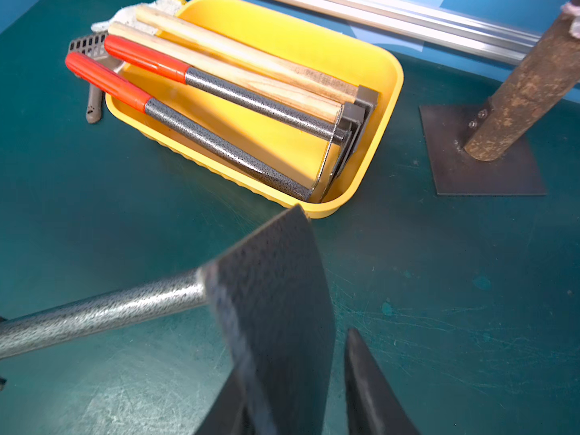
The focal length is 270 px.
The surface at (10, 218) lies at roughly 0.384 m from the camera.
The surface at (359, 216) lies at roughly 0.358 m from the camera.
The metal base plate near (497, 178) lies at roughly 0.362 m from the camera.
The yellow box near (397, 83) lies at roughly 0.338 m from the camera.
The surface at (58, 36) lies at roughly 0.520 m from the camera.
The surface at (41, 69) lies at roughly 0.490 m from the camera.
